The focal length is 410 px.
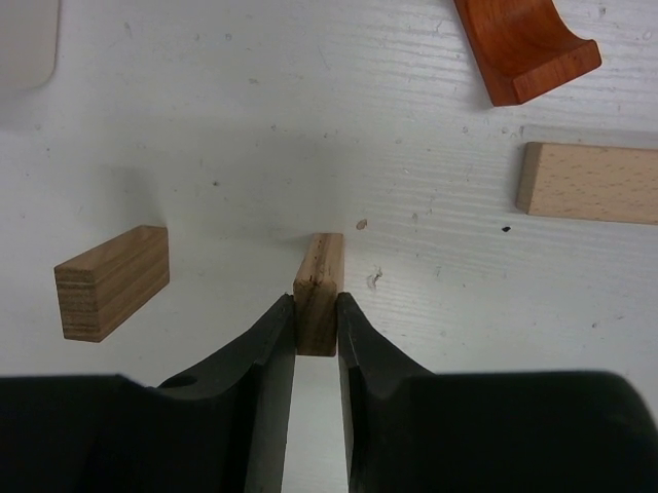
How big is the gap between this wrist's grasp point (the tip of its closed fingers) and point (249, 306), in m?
0.069

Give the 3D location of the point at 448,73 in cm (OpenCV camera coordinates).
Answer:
(4.9, -7.3, 16.6)

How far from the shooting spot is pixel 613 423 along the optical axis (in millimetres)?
31

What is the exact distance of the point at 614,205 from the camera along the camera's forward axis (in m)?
0.164

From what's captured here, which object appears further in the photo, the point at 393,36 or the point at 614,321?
the point at 614,321

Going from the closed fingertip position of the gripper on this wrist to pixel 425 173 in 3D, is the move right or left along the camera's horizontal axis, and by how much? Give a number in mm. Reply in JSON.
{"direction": "right", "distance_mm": 47}

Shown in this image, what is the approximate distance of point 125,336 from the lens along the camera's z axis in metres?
0.219

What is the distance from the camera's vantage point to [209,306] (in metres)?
0.209

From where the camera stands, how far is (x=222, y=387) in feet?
0.219

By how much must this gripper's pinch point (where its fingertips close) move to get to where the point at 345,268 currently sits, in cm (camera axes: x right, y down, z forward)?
(1.2, -1.0, 4.7)

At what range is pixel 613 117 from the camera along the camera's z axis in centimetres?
16.7

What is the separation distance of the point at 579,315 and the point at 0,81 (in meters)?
0.267

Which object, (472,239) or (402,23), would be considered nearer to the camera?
(402,23)

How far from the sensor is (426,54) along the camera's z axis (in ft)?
0.541

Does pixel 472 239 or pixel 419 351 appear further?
pixel 419 351

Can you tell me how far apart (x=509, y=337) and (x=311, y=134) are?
13.8cm

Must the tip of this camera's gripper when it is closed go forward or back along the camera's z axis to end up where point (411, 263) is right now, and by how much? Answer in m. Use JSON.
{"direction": "forward", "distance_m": 0.044}

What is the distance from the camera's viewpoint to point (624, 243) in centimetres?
18.2

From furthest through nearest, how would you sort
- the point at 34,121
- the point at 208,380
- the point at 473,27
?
the point at 34,121 > the point at 473,27 > the point at 208,380

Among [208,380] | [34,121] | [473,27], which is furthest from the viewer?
[34,121]

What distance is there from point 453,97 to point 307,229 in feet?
0.282

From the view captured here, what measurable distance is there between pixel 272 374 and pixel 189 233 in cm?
13.3

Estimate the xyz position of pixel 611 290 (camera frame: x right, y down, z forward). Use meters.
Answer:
(0.132, 0.019, 0.190)

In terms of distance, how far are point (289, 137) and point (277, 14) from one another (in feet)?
0.160

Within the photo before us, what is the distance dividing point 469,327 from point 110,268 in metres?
0.163

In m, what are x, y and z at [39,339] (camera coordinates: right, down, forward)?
(-0.162, 0.050, 0.224)

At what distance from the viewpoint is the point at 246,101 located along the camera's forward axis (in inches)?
6.92
